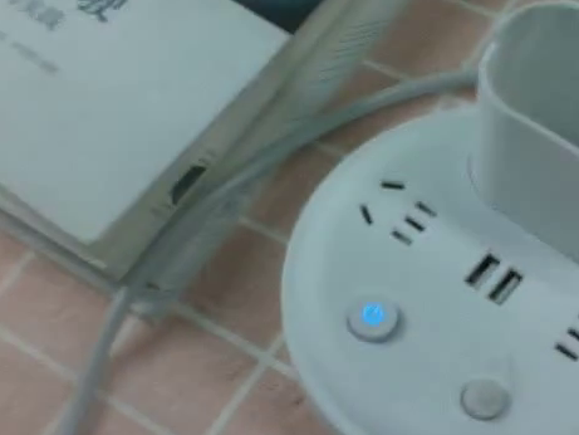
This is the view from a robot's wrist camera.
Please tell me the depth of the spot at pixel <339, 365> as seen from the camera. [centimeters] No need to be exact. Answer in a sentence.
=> The spot at pixel <339, 365> lies at roughly 34 centimeters from the camera.
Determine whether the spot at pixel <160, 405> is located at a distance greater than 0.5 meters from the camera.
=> nope
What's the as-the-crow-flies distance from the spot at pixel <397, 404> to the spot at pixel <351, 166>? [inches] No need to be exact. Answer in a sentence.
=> The estimated distance from the spot at pixel <351, 166> to the spot at pixel <397, 404> is 3 inches.
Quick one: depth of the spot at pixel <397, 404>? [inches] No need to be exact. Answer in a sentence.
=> In camera coordinates, the spot at pixel <397, 404> has a depth of 13 inches.
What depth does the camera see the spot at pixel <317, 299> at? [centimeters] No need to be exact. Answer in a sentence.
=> The spot at pixel <317, 299> appears at a camera distance of 35 centimeters.
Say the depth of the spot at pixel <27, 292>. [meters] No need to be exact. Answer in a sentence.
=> Relative to the camera, the spot at pixel <27, 292> sits at a depth of 0.40 meters.
